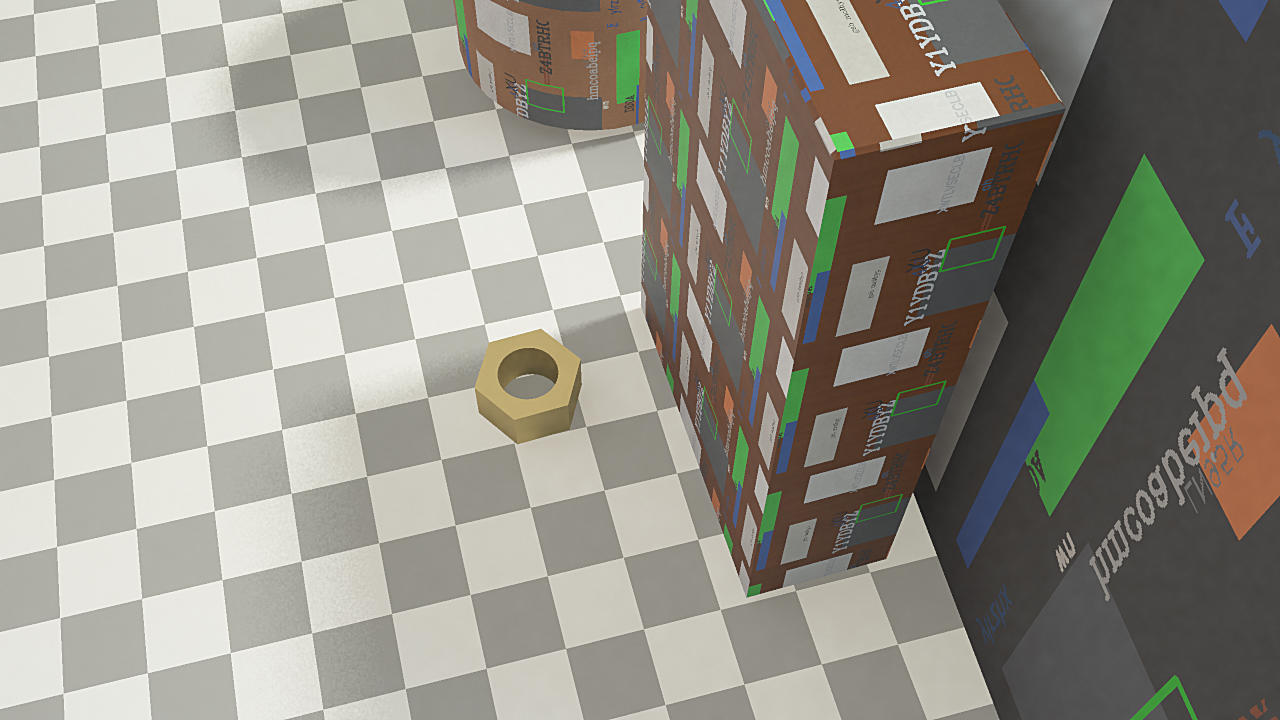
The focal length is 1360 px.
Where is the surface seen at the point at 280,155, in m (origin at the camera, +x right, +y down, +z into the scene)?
(-0.112, -0.064, 0.423)

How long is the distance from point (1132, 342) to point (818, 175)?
0.209ft

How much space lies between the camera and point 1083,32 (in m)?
0.227

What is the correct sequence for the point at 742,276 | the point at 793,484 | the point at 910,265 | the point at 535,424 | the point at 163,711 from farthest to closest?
the point at 535,424, the point at 163,711, the point at 793,484, the point at 742,276, the point at 910,265

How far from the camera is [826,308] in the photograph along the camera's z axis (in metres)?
0.239

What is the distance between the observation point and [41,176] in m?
0.418

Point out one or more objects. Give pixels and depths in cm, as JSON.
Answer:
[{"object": "nut", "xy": [525, 361], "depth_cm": 37.5}]

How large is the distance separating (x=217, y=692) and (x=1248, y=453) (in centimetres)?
24.2

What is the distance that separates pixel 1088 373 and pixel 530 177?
0.705ft

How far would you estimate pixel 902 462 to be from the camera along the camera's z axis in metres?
0.303

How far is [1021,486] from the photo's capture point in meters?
0.289

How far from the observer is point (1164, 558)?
233mm

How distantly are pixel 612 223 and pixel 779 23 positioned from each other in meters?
0.195

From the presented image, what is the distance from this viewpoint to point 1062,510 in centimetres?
27.1

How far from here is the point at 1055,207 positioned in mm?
249

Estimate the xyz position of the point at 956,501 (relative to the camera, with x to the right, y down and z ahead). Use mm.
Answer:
(77, 34, 330)

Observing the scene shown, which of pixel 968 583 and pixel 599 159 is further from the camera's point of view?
pixel 599 159

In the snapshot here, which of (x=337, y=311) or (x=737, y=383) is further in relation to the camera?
(x=337, y=311)
